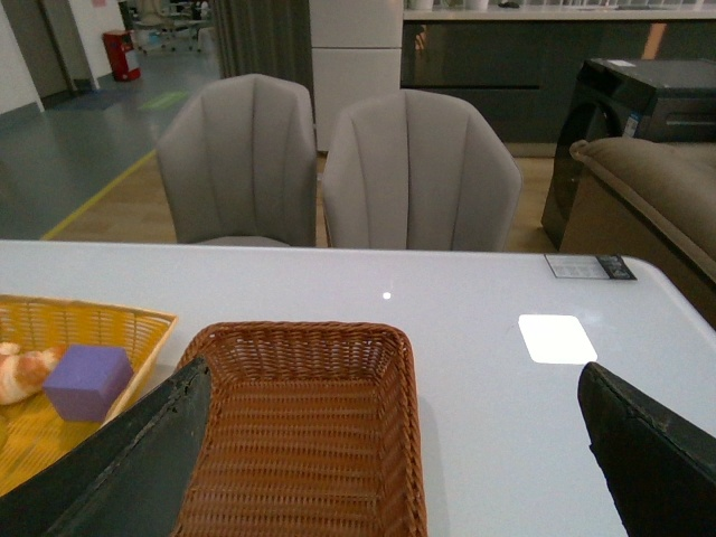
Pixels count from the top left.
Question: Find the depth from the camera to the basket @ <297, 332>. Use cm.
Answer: About 52 cm

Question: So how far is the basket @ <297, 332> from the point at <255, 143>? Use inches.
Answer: About 30 in

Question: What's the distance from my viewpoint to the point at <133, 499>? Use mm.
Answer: About 71 mm

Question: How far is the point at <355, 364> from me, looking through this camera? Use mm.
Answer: About 529 mm

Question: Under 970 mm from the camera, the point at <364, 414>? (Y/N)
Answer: Y

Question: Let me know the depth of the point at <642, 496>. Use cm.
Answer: About 8 cm

